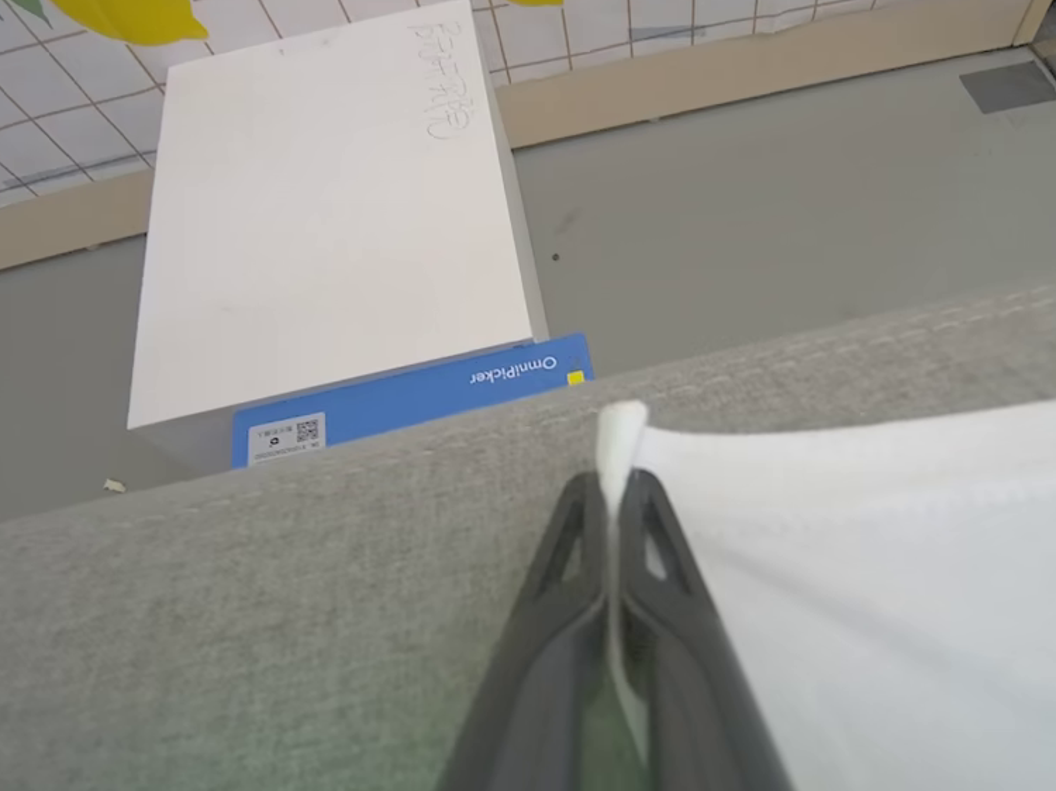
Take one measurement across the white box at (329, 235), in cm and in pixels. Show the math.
Actual size ≈ 22.7 cm
Edge pixels: (144, 279), (517, 191)
Size in the image = √((517 − 144)² + (279 − 191)²) = 383 px
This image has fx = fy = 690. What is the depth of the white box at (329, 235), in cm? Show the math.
Depth = focal length × actual size / size in the image = 690 × 22.7 / 383 = 40.9 cm
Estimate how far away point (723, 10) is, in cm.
50.7
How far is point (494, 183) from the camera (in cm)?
39.5
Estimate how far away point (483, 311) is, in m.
0.363
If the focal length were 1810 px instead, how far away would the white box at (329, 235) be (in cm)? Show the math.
Depth = focal length × actual size / size in the image = 1810 × 22.7 / 383 = 107.3 cm
